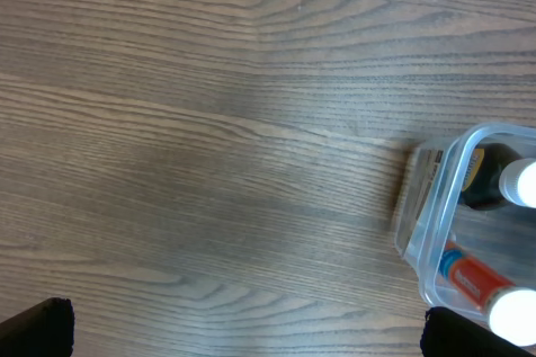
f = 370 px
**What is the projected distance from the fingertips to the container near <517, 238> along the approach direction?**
approximately 0.215 metres

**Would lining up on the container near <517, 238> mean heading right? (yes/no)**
yes

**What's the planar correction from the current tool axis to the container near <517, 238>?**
right by 0.254 metres, down by 0.118 metres

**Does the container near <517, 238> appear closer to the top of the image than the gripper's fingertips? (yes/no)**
yes

